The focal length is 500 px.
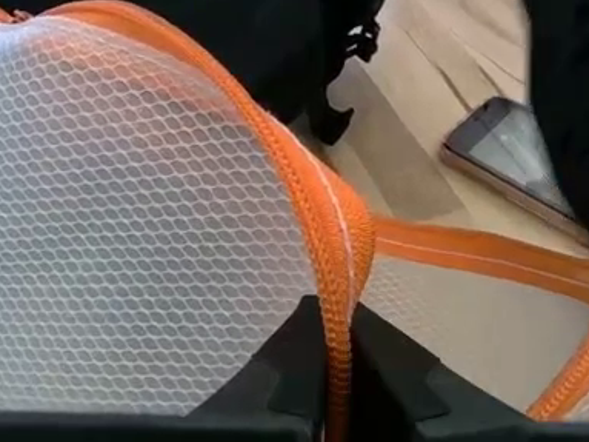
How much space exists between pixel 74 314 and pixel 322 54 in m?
0.162

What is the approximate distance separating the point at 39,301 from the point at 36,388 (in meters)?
0.024

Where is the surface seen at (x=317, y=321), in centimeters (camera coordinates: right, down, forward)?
(0.4, 1.8, 8.8)

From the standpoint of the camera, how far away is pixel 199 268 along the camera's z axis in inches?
5.17

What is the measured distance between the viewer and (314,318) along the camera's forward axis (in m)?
0.090

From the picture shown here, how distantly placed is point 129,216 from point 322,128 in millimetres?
219

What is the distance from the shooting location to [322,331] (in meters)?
0.084

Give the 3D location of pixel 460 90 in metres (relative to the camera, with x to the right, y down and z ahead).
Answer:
(0.124, -0.098, 0.378)

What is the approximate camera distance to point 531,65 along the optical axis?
14.5 cm

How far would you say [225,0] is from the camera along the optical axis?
224 mm

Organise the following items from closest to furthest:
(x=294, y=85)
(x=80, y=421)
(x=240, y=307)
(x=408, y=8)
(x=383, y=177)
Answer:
(x=80, y=421) < (x=240, y=307) < (x=294, y=85) < (x=383, y=177) < (x=408, y=8)

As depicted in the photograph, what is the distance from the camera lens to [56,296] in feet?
0.449

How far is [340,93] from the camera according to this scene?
0.371 m

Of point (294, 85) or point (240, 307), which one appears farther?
point (294, 85)

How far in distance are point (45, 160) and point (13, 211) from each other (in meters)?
0.018

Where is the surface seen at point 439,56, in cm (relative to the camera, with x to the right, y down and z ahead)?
(11.6, -13.2, 40.4)

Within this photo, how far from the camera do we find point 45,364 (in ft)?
0.445

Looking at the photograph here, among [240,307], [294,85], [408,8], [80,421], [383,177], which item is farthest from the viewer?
[408,8]

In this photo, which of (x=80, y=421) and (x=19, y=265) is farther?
(x=19, y=265)

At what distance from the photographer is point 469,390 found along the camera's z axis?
6.4 centimetres

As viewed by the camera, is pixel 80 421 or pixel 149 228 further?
pixel 149 228

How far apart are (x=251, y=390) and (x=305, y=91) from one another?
0.198 metres

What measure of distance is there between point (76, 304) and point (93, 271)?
1.0 centimetres
